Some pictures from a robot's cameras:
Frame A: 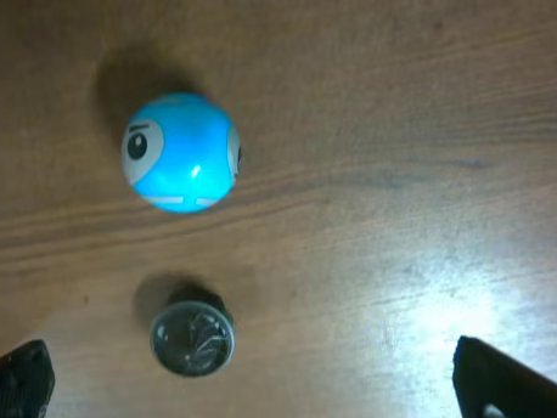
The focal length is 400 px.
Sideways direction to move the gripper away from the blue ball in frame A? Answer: right
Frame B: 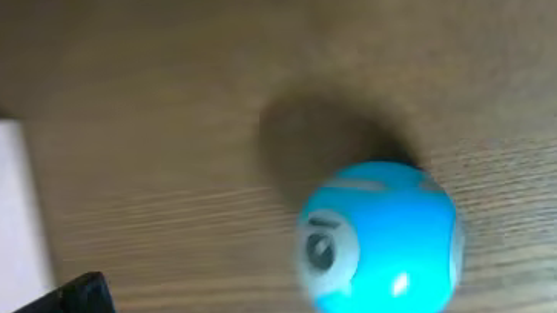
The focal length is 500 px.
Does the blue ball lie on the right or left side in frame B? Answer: right
